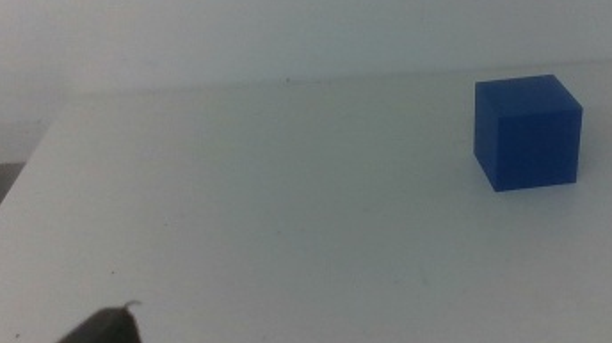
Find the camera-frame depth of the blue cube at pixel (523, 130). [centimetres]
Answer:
About 44.8 cm.
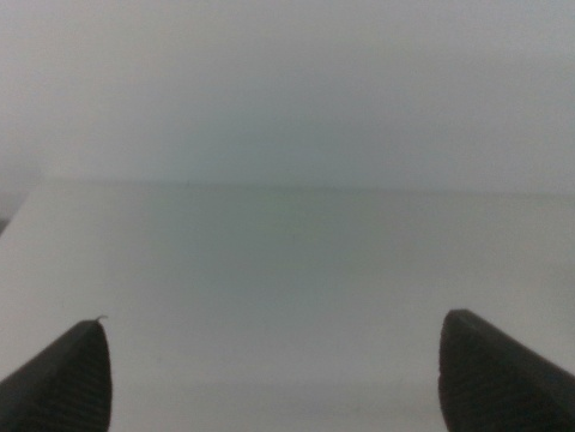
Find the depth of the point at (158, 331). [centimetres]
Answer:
About 40.7 cm.
